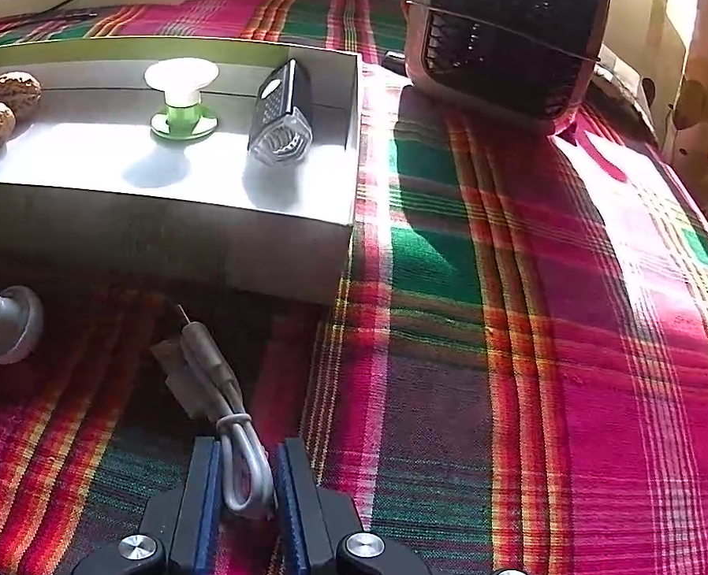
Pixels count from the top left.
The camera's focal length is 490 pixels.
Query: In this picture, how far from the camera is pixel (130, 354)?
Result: Roughly 137 mm.
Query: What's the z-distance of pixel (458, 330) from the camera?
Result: The camera is 169 mm from pixel (458, 330).
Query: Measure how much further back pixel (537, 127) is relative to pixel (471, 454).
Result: I'd say 145 mm.
